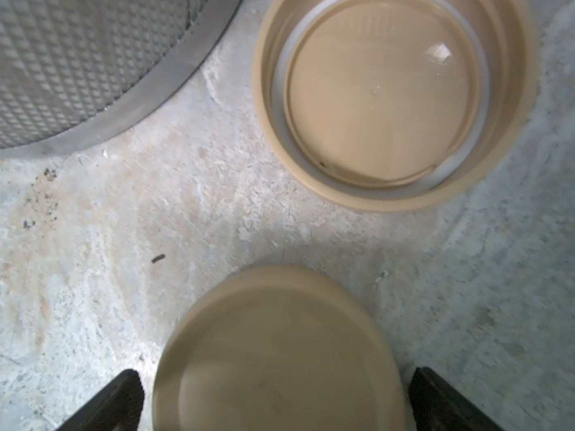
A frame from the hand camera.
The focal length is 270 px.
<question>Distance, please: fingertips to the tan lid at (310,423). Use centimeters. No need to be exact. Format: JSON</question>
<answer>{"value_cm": 2}</answer>
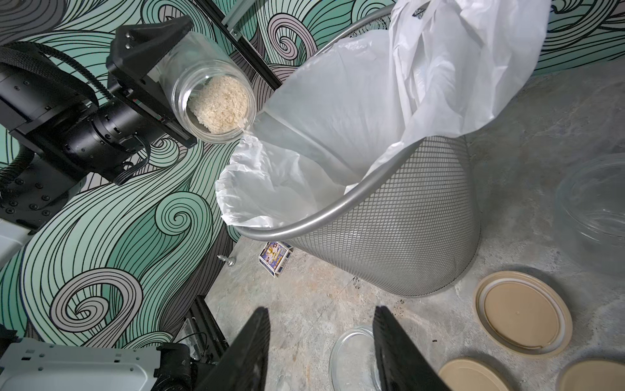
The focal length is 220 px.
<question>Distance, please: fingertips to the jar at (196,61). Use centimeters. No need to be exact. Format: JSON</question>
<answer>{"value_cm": 25}</answer>
